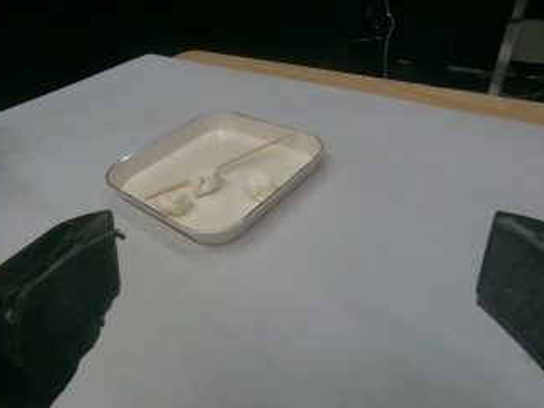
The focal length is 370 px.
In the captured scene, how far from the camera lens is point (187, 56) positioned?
0.691 m

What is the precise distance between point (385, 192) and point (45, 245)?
25.6 centimetres

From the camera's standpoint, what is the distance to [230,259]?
0.250m

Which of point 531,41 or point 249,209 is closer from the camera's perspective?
point 249,209

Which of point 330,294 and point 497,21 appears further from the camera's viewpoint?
point 497,21

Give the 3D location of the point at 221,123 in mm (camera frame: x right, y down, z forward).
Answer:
(-53, -86, 390)

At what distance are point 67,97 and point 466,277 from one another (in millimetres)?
552

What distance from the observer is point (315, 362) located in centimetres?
18.8

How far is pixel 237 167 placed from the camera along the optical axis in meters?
0.334

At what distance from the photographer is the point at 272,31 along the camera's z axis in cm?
154.9

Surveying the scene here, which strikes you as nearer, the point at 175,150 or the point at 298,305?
the point at 298,305

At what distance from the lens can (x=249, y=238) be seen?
263mm

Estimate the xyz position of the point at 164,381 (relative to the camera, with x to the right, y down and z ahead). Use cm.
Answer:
(-5.5, 9.1, 18.7)

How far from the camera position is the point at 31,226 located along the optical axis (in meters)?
0.294

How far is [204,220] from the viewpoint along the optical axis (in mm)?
280

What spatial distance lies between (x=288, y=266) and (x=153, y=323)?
0.089 m

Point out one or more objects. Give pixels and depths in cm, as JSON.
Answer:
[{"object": "tray", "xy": [189, 230], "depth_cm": 24.9}]

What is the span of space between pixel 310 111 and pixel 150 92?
0.774 feet
